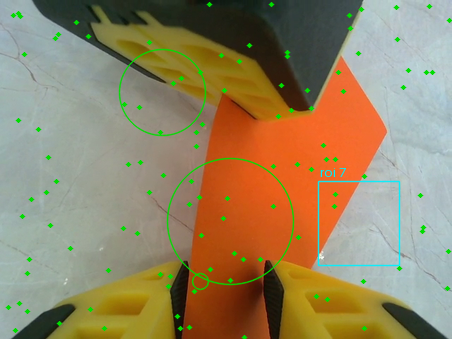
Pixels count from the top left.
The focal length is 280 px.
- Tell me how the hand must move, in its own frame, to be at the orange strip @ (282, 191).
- Right 2.5 cm, up 1.0 cm, forward 3.9 cm.
